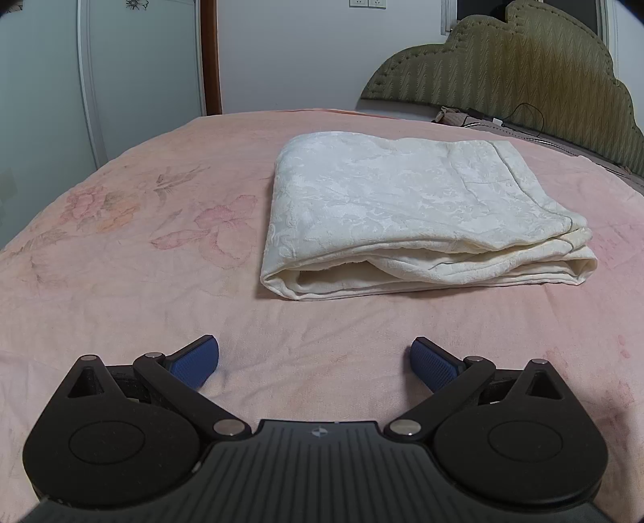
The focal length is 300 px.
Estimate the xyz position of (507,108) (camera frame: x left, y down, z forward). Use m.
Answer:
(-0.952, -0.815, 1.106)

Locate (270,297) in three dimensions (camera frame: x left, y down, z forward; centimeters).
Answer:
(2.5, 1.4, 15.6)

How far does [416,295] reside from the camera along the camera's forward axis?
158mm

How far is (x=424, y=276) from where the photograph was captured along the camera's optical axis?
150mm

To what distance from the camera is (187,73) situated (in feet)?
3.564

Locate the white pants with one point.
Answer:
(407,209)

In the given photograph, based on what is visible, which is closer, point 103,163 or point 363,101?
point 103,163

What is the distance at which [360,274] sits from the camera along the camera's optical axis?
160 millimetres

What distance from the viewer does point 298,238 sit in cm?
14.9

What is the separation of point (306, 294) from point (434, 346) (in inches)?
2.76

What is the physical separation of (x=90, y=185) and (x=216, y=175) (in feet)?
0.583

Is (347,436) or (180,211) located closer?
(347,436)

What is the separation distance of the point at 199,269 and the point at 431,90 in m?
1.431

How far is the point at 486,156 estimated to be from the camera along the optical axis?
0.836 ft

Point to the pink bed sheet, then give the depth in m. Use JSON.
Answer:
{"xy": [121, 258], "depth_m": 0.174}

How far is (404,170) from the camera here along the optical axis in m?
0.238

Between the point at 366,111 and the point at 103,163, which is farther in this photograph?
the point at 366,111

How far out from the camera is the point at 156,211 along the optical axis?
228 mm

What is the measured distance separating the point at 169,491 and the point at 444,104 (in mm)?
1547

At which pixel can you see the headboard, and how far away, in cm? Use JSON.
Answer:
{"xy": [523, 77], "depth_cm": 97.6}
